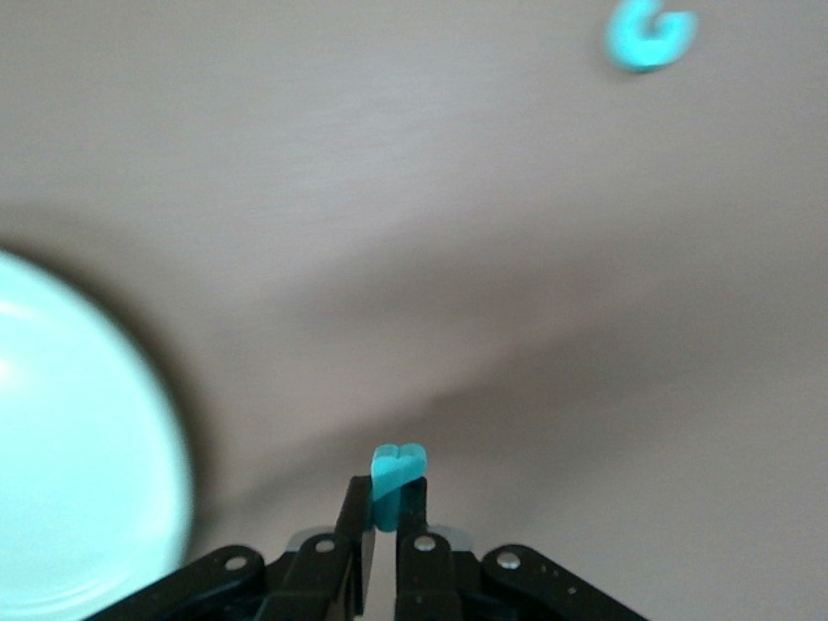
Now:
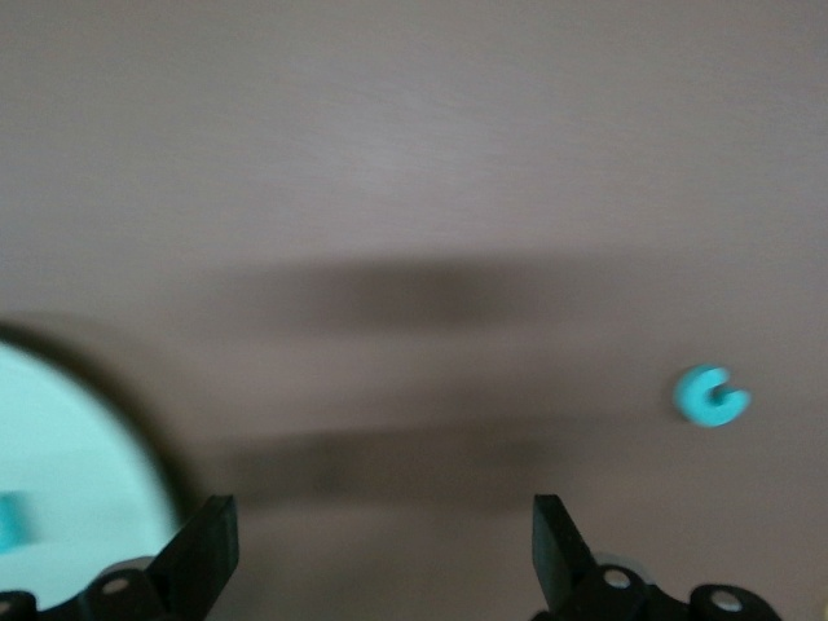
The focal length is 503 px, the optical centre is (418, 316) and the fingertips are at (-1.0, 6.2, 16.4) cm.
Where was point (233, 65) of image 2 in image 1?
out of view
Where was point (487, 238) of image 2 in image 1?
out of view
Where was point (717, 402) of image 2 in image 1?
[659, 36]
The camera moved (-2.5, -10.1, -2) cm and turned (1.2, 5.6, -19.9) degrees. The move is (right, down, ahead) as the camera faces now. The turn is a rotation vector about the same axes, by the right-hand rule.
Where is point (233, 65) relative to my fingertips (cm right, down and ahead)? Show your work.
Same point in image 1: out of view, so can't triangulate
Depth by eye ≈ 19.1 cm
Right of the camera = (x − centre x) × depth / focal length = (233 − 418) × 19.1 / 503 = -7.0 cm
Down from the camera = (y − centre y) × depth / focal length = (65 − 316) × 19.1 / 503 = -9.5 cm
From the fingertips = (right, down, depth) − fingertips = (-7.0, -9.5, 19.1) − (-1.0, 6.2, 16.4) = (-6.0, -15.7, 2.7) cm
Between the fingers? no
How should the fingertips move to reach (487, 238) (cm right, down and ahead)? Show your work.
Same point in image 1: out of view, so can't triangulate
Depth by eye ≈ 20.3 cm
Right of the camera = (x − centre x) × depth / focal length = (487 − 418) × 20.3 / 503 = 2.8 cm
Down from the camera = (y − centre y) × depth / focal length = (238 − 316) × 20.3 / 503 = -3.1 cm
From the fingertips = (right, down, depth) − fingertips = (2.8, -3.1, 20.3) − (-1.0, 6.2, 16.4) = (3.8, -9.3, 3.9) cm
Between the fingers? no
